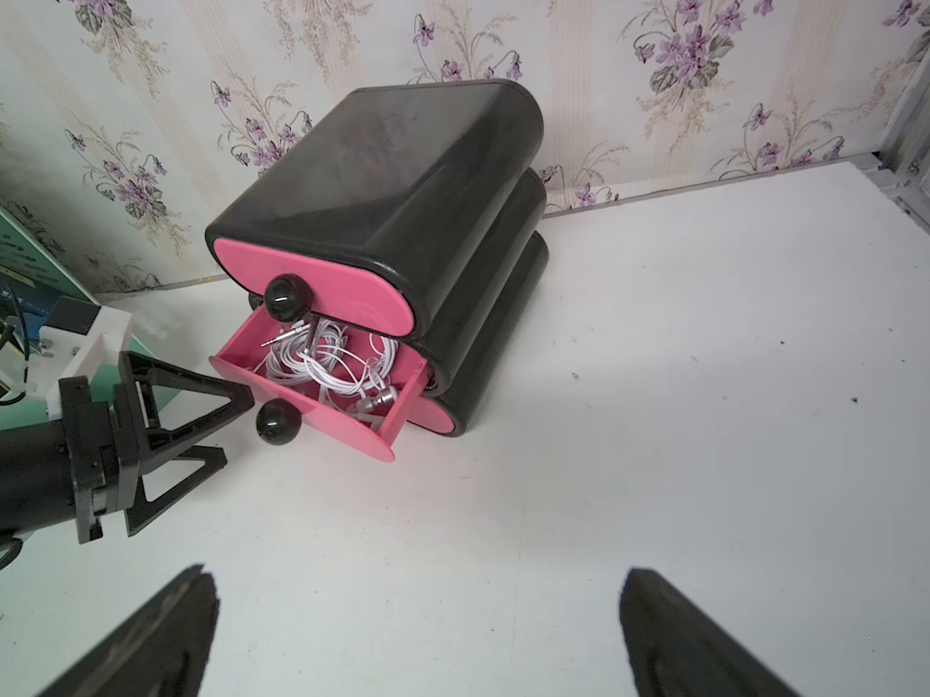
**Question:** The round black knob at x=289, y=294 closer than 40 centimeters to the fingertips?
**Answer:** yes

